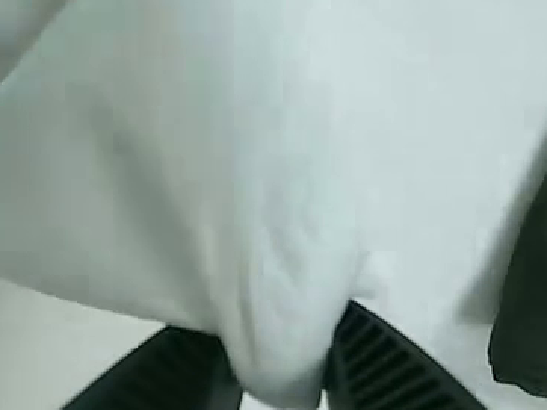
Input: What distance is the point at (278, 34) from the camera at? Reply in plain English.
Output: Depth: 22.4 centimeters.
Input: Along the viewing direction, how far away is the point at (174, 385)? Reply in plain English.
Output: I'd estimate 10.3 centimeters.
Input: Does the point at (461, 162) lie farther from the camera than the point at (304, 330)? Reply YES or NO.
Output: YES.
Input: Need depth of the point at (484, 155) from the camera. Reply in plain English.
Output: Roughly 24.2 centimeters from the viewpoint.
